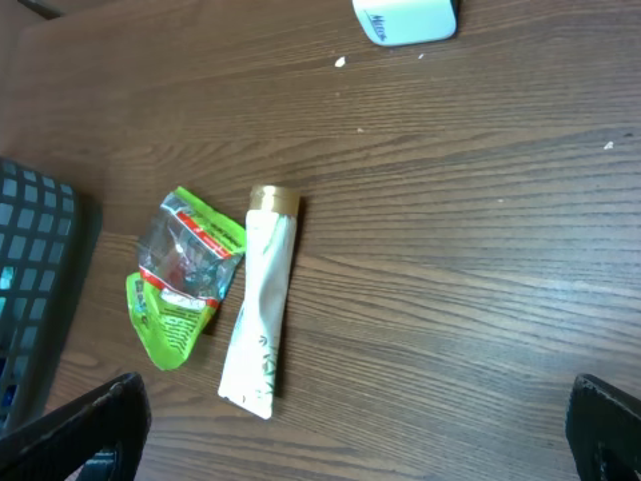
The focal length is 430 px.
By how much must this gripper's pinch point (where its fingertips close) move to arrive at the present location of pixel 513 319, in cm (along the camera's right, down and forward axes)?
(14.1, 2.7, 22.6)

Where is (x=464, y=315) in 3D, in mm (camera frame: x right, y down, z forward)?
(116, 61, 341)

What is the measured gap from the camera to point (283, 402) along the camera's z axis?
41.5 centimetres

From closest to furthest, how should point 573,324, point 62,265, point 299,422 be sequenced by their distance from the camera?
point 573,324, point 299,422, point 62,265

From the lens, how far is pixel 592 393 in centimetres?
8.1

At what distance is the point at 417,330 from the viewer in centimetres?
35.9

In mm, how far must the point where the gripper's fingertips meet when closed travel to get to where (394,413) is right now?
289

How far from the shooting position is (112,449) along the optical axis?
8.6 centimetres

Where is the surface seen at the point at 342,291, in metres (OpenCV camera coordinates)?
(0.022, 0.048, 0.404)

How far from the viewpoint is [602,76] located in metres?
0.318

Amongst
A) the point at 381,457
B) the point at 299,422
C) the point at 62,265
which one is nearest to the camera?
the point at 381,457

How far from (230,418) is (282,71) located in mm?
380

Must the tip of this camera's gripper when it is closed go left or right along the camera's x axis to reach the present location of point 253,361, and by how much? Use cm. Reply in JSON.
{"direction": "left", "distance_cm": 6.9}

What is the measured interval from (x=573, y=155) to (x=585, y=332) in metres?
0.134

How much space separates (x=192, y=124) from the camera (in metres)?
0.563

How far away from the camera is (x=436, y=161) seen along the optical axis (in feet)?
1.242

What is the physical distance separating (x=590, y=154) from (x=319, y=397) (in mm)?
305

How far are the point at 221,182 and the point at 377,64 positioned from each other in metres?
0.220

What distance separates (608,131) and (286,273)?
300 millimetres

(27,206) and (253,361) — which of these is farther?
(27,206)

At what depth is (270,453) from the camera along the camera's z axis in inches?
16.25

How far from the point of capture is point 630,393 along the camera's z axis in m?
0.273

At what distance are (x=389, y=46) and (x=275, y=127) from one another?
0.149 meters

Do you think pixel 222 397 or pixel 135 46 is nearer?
pixel 222 397

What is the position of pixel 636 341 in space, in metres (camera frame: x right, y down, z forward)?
(0.216, 0.069, 0.277)

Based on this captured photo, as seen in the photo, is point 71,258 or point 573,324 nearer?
point 573,324

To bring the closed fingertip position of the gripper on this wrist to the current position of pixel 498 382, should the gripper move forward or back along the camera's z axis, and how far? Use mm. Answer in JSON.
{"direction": "forward", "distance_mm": 224}
